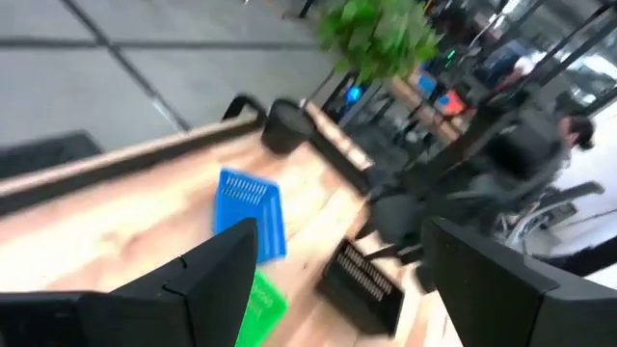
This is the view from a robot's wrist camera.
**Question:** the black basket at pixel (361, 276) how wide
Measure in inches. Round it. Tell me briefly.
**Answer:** It measures about 6 inches.

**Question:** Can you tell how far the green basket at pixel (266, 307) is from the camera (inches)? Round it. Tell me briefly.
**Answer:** It's roughly 17 inches from the lens.

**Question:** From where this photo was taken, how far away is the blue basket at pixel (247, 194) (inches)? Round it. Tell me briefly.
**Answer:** That's 23 inches.

